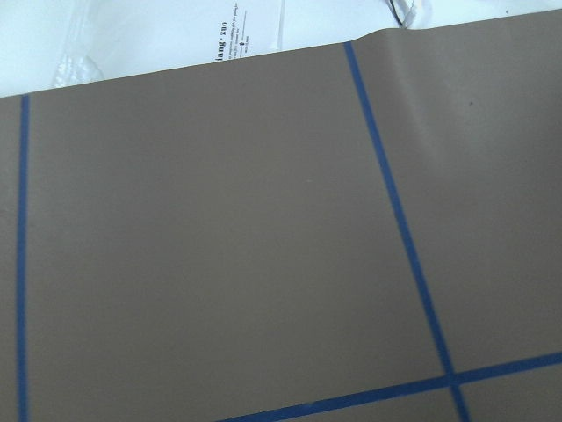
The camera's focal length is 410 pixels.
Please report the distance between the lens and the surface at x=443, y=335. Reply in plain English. Somewhere near 38.7 cm.
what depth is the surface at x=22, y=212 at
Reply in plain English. Looks like 44.9 cm.
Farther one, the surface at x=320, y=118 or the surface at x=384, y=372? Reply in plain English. The surface at x=320, y=118.
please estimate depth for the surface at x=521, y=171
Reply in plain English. I'd estimate 44.1 cm.
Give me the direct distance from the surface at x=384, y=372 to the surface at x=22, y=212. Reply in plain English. About 41.5 cm, straight-line.
